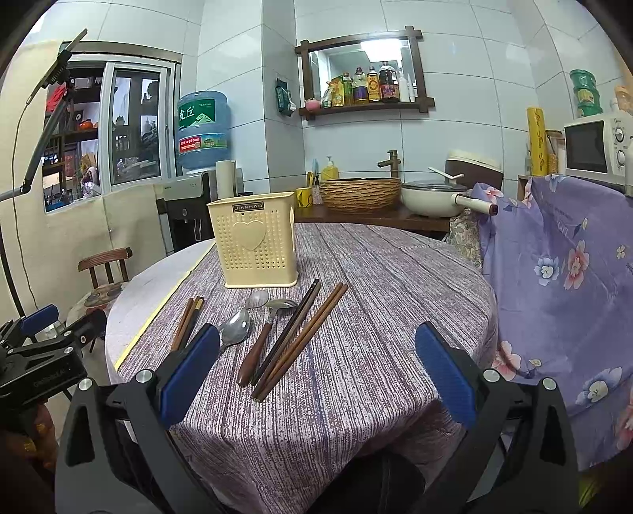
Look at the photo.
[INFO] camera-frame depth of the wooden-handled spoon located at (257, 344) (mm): 253
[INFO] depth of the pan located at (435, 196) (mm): 787
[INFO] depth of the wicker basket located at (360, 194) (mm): 942
